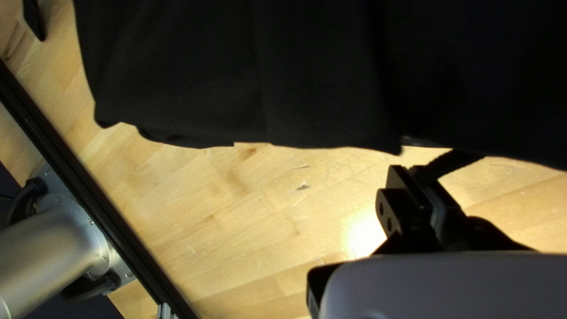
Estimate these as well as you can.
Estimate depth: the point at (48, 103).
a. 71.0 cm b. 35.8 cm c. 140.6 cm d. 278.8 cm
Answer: b
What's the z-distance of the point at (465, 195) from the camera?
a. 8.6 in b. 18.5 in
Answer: a
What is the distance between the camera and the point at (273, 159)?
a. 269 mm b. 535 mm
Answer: a
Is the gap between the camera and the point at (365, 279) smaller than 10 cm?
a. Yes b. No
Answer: a
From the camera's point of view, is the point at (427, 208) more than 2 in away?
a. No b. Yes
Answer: b
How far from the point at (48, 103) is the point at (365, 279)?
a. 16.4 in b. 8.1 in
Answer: a
